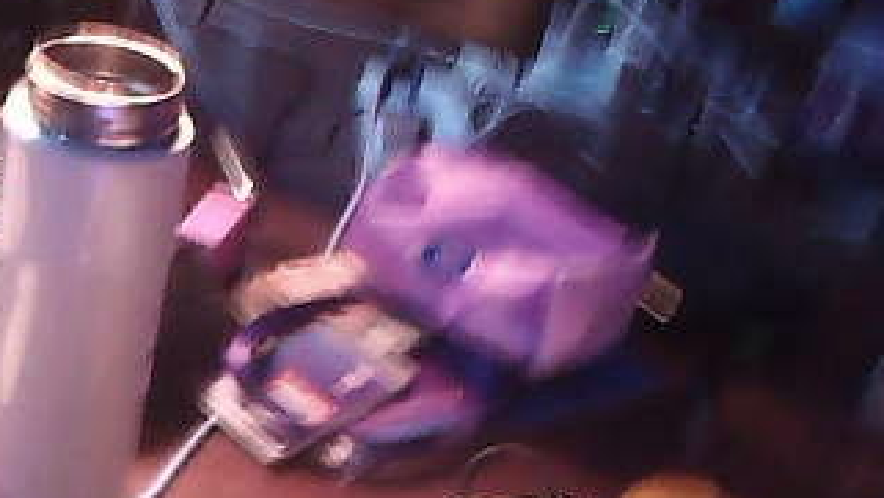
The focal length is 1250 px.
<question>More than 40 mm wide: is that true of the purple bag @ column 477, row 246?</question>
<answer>yes</answer>
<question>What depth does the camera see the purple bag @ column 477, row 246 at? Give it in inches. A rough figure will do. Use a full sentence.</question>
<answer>The purple bag @ column 477, row 246 sits 25 in from the camera.</answer>
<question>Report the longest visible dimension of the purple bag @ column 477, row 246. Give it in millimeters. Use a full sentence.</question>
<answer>The actual length of the purple bag @ column 477, row 246 is close to 150 mm.</answer>
